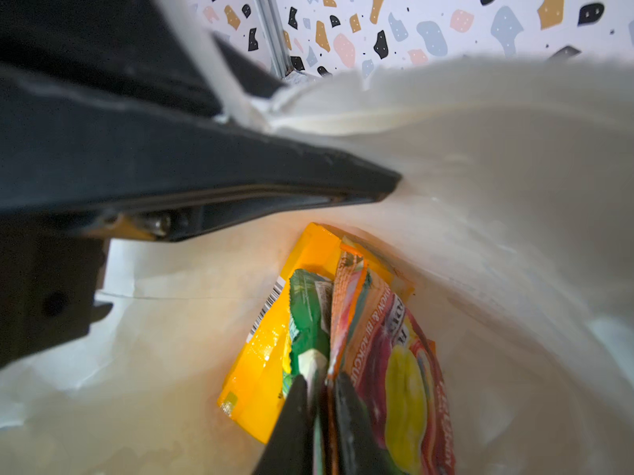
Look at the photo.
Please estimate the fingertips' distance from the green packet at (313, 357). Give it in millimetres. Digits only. 14
